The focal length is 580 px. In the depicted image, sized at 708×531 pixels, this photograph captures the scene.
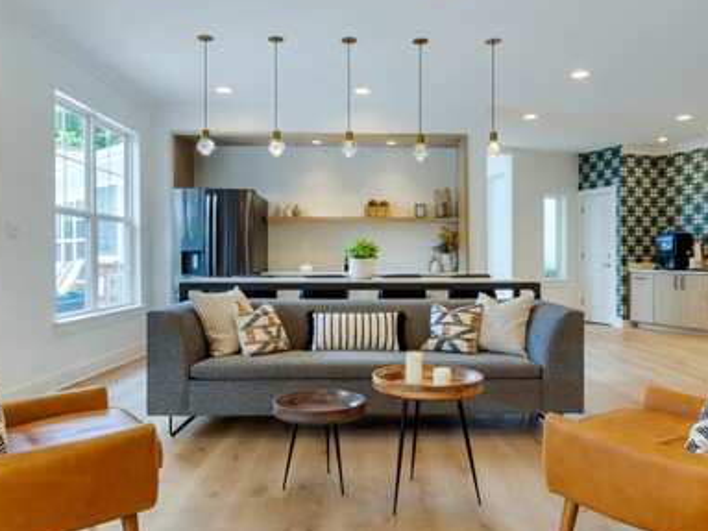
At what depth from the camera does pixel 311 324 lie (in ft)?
12.6

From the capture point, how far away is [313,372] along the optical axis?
3266 millimetres

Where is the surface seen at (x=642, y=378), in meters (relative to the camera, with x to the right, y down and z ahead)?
(2.46, 0.96, 4.89)

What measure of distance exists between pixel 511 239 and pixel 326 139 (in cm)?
349

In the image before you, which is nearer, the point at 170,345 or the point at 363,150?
the point at 170,345

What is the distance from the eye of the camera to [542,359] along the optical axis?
10.7 feet

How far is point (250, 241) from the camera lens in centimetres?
639

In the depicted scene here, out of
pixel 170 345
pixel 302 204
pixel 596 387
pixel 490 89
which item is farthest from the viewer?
pixel 302 204

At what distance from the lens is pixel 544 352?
3271 millimetres

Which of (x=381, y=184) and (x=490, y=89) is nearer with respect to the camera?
(x=490, y=89)

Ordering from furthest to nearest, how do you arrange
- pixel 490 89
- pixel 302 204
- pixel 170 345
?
pixel 302 204 > pixel 490 89 > pixel 170 345

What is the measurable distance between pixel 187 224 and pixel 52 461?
475 cm

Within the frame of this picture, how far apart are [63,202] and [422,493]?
3844mm

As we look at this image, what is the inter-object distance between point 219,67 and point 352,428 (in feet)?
11.0

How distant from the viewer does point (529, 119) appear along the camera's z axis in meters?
6.91

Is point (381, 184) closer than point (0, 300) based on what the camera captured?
No

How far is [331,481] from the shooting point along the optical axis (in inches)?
104

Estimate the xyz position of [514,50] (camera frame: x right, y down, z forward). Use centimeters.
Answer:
(128, -170, 462)

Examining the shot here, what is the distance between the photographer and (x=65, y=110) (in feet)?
16.3

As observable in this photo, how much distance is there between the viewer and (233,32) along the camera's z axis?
4.30 m

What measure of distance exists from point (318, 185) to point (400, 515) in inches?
219

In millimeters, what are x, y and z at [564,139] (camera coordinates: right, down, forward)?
(2955, -1755, 8127)

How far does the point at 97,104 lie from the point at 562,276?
6937 millimetres
